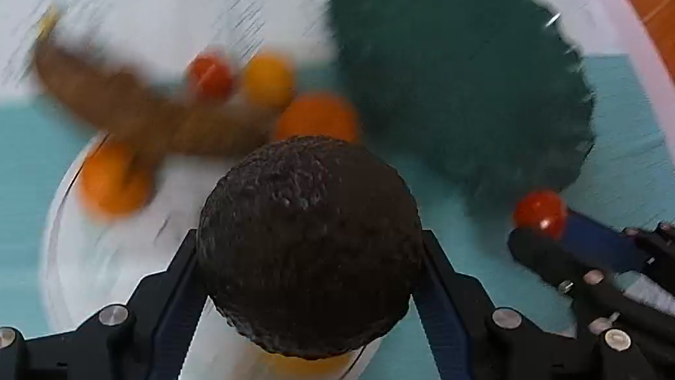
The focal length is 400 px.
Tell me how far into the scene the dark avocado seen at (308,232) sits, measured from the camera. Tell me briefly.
The dark avocado seen at (308,232) lies at roughly 0.08 m from the camera.
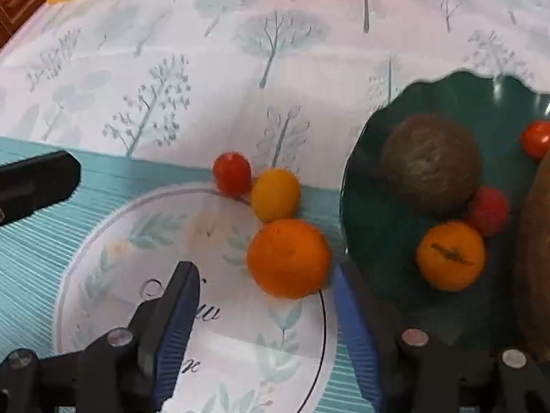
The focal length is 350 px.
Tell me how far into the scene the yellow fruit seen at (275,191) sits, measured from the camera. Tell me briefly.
The yellow fruit seen at (275,191) lies at roughly 0.21 m from the camera.
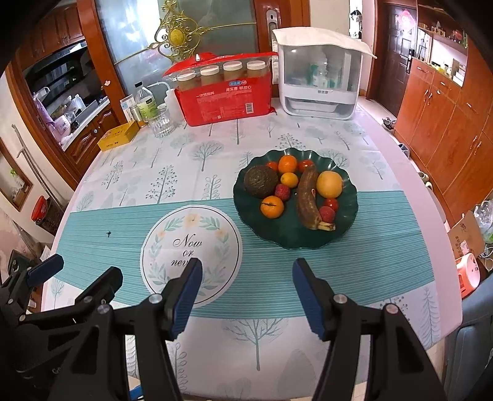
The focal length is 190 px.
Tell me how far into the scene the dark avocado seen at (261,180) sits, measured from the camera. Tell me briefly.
The dark avocado seen at (261,180) lies at roughly 0.32 m from the camera.
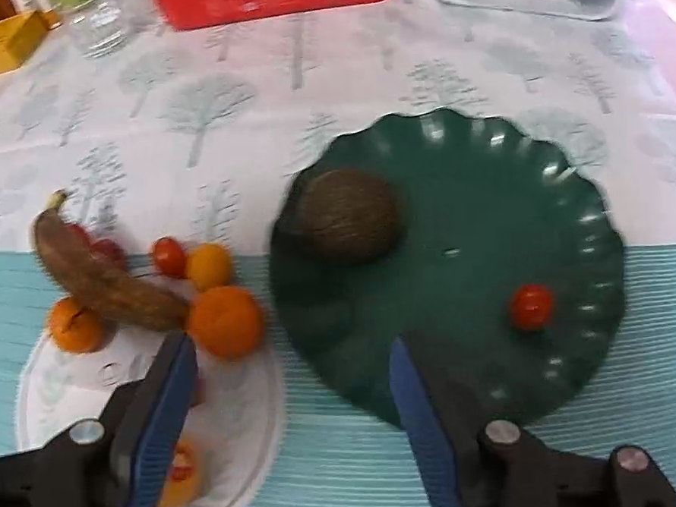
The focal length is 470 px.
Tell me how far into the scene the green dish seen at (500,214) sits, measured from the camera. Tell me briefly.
The green dish seen at (500,214) lies at roughly 0.30 m from the camera.
